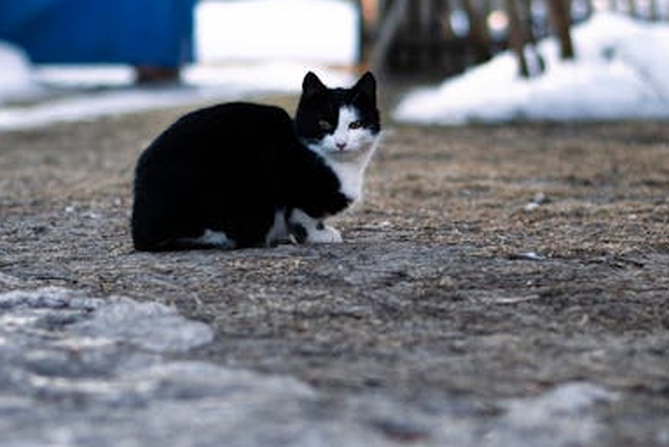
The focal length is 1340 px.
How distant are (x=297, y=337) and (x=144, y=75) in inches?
529

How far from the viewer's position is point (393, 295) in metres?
3.79

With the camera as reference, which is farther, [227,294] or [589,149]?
[589,149]

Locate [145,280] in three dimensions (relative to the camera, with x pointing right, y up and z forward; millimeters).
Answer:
(-548, -165, 3888)

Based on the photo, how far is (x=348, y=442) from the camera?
2.40m

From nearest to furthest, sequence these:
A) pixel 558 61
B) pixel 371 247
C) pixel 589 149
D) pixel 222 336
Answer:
1. pixel 222 336
2. pixel 371 247
3. pixel 589 149
4. pixel 558 61

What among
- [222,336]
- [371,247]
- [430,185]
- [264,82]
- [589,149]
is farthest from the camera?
[264,82]

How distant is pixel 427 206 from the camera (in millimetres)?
5689

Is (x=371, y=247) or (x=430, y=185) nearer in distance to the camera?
(x=371, y=247)

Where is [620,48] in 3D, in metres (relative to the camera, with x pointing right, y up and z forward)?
(2.49, 1.53, 11.84)

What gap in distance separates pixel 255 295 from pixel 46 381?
1006mm

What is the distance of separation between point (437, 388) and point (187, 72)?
1565cm

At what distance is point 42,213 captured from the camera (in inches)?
213

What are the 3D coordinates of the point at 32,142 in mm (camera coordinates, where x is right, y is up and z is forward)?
(-1962, 526, 8608)

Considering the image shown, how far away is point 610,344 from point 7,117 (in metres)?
8.07

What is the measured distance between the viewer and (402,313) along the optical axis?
3.56m

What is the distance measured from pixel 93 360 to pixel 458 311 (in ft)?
3.53

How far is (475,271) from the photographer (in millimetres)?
4185

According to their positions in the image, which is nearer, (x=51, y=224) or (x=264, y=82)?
(x=51, y=224)

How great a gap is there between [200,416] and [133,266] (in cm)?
165

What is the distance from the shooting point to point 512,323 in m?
3.47

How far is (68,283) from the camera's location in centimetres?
386

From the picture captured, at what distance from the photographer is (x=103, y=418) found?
8.29ft
